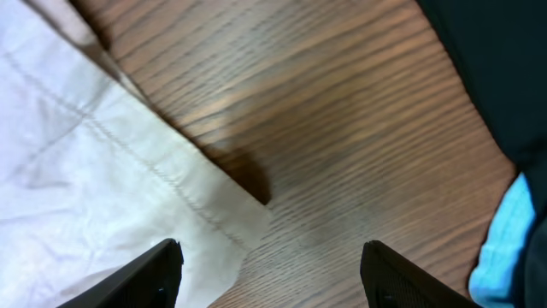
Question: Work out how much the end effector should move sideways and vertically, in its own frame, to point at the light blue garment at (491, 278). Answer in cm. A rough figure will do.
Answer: Right by 16 centimeters, down by 10 centimeters.

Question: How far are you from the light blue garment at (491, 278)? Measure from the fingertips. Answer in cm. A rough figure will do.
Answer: Roughly 21 centimeters.

